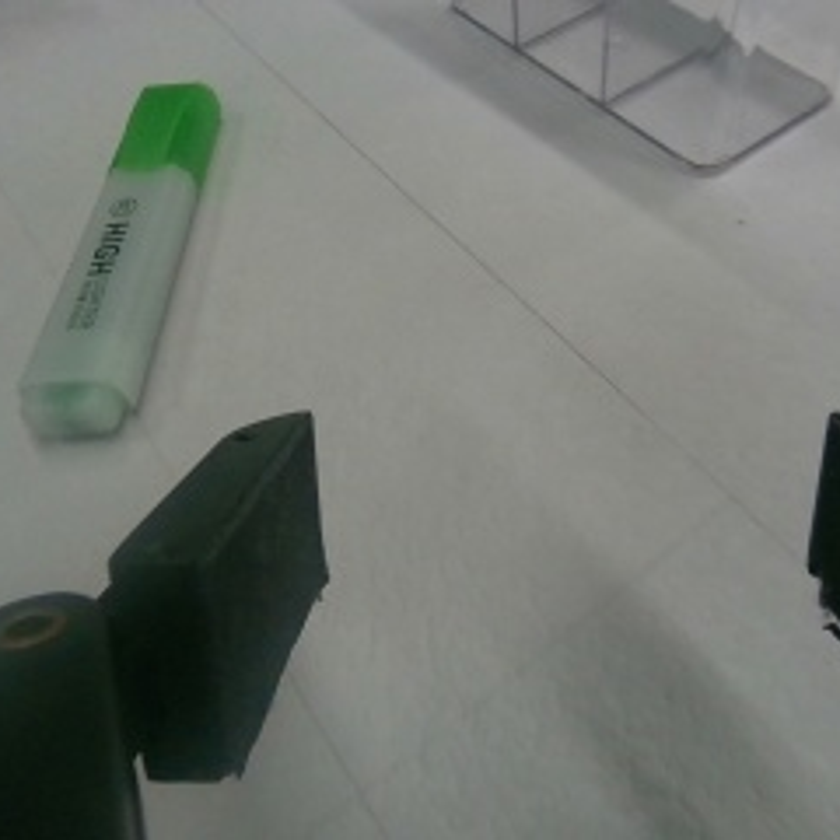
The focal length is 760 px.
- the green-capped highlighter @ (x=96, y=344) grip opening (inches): 0.9
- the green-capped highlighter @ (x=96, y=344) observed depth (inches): 6.9
